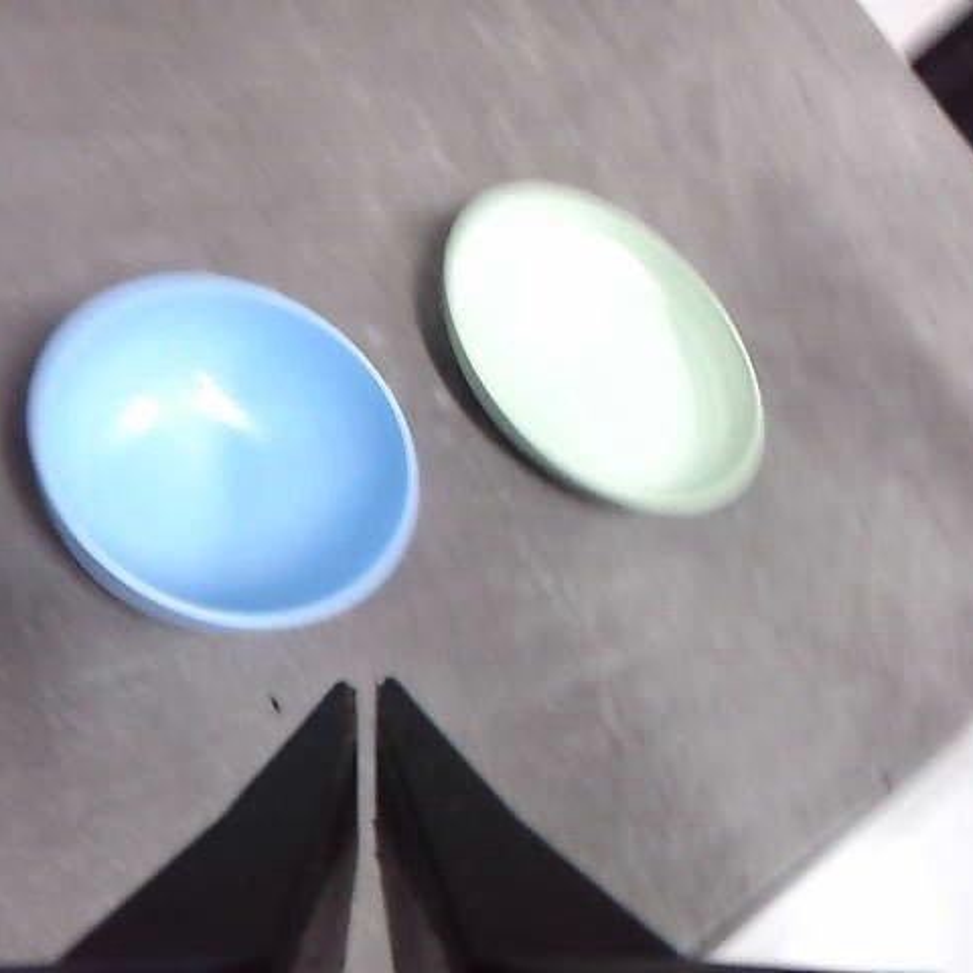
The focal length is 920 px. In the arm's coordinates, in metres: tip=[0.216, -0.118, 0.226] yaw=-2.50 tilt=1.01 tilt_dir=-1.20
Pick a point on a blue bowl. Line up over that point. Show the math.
Blue bowl: pixel (226, 453)
Where the gripper would land: (111, 937)
Error right in the picture ≈ 0.016 m
Error up in the picture ≈ 0.172 m
Picture right, in the arm's axes = (cos(yaw), sin(yaw)) = (cos(-2.50), sin(-2.50)) = (-0.801, -0.598)
Picture up, in the arm's axes = (-sin(yaw), cos(yaw)) = (0.598, -0.801)
Move = error right * picture right + error up * picture up = 0.016 * (-0.801, -0.598) + 0.172 * (0.598, -0.801) = (0.090, -0.147) m
Goal = tip + move = (0.216, -0.118) + (0.090, -0.147) = (0.306, -0.265) m
Distance to move = sqrt(0.090^2 + (-0.147)^2) = 0.172 m
Lined up to begin with (within 0.02 m)? 0.172 >= 0.02, so no
